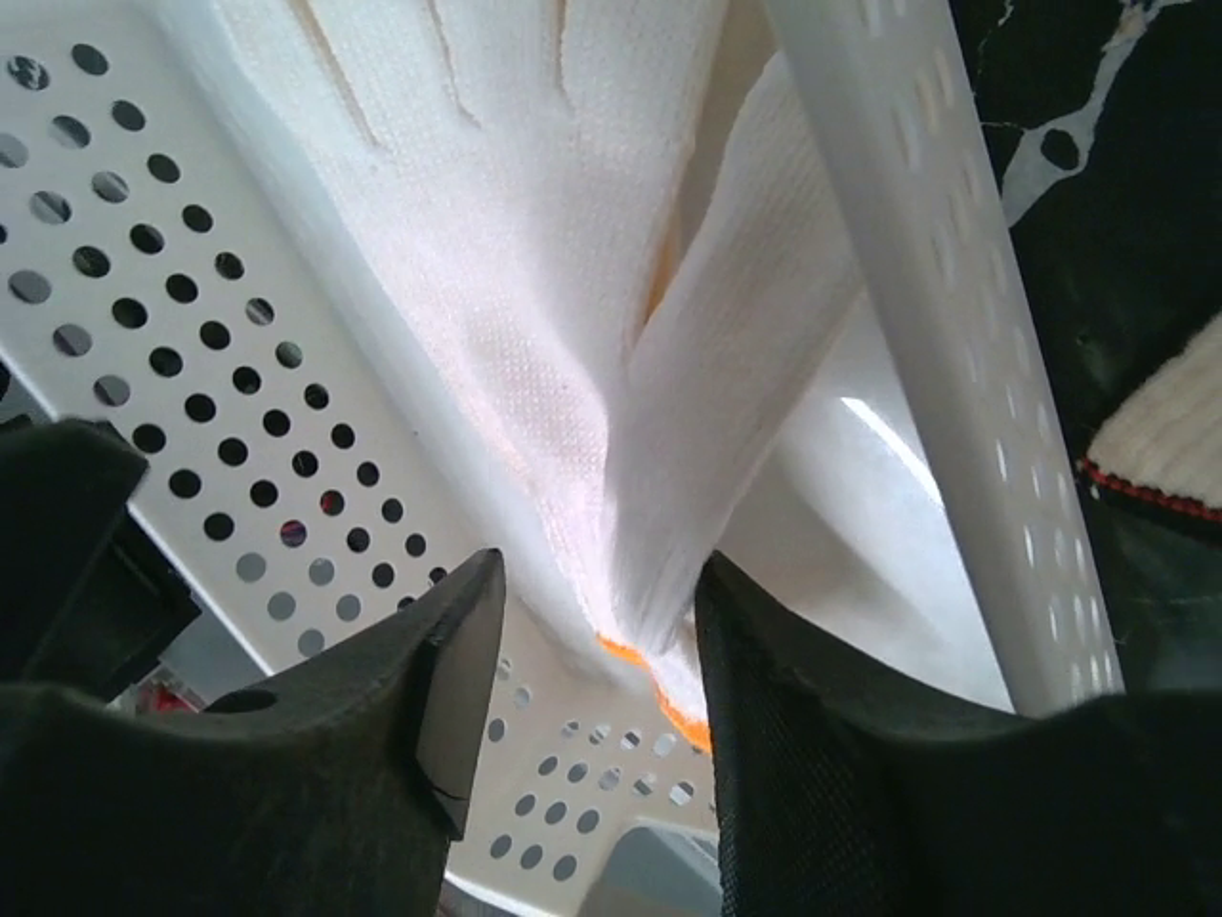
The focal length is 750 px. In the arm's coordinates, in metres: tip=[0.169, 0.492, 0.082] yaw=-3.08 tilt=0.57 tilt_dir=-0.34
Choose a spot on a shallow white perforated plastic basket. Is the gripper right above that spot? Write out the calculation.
Shallow white perforated plastic basket: pixel (167, 314)
Where the gripper would land: (600, 564)
Error right in the picture ≈ -0.146 m
Error up in the picture ≈ 0.013 m
Picture right, in the arm's axes = (cos(yaw), sin(yaw)) = (cos(-3.08), sin(-3.08)) = (-0.998, -0.062)
Picture up, in the arm's axes = (-sin(yaw), cos(yaw)) = (0.062, -0.998)
Move = error right × picture right + error up × picture up = -0.146 × (-0.998, -0.062) + 0.013 × (0.062, -0.998) = (0.147, -0.004) m
New position = tip + move = (0.169, 0.492) + (0.147, -0.004) = (0.316, 0.488) m
Distance to move = √(0.147² + (-0.004)²) = 0.147 m
Lined up (within 0.02 m)? 0.147 ≥ 0.02, so no
